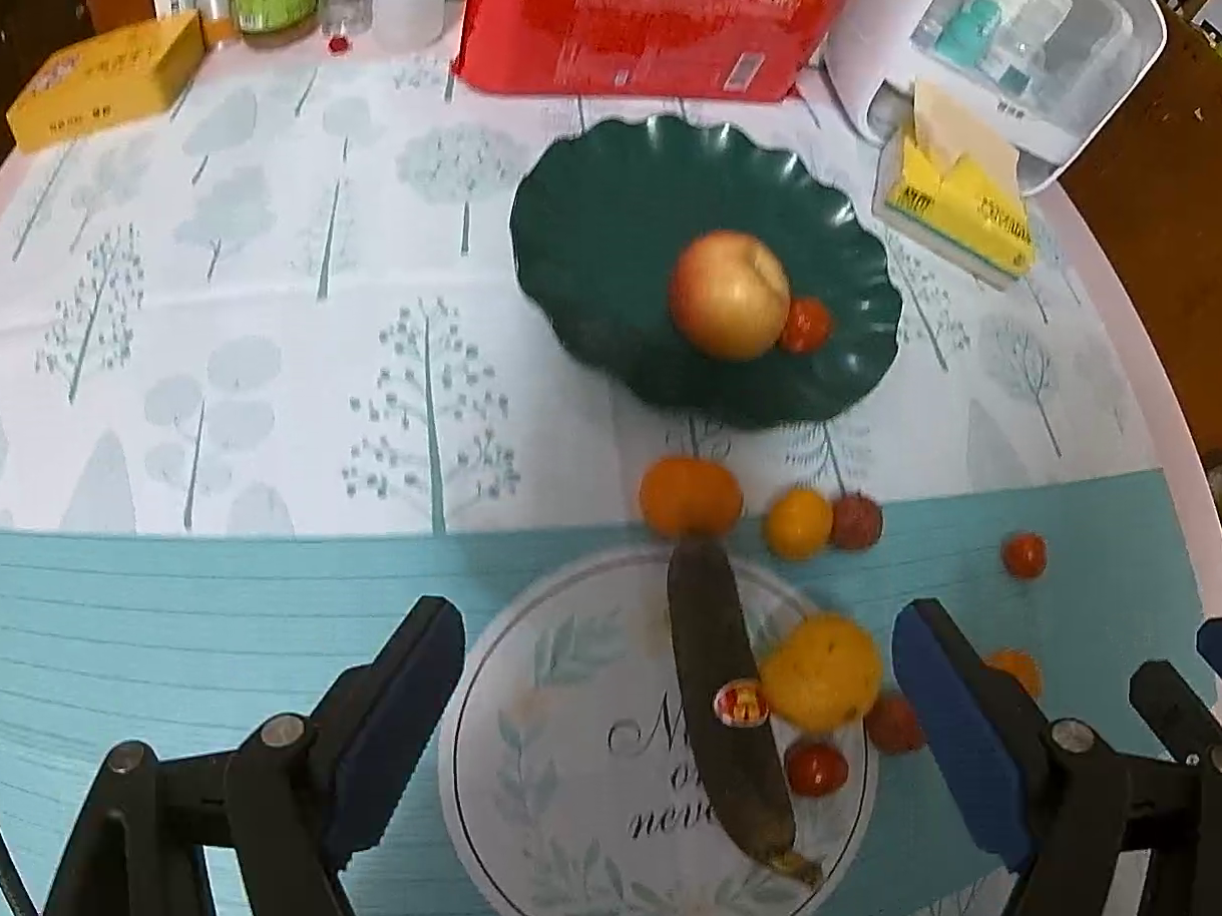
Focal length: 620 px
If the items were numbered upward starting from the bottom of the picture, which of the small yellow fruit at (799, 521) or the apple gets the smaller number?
the small yellow fruit
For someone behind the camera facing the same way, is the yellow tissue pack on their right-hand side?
yes
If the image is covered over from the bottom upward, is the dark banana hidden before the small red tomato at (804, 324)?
yes
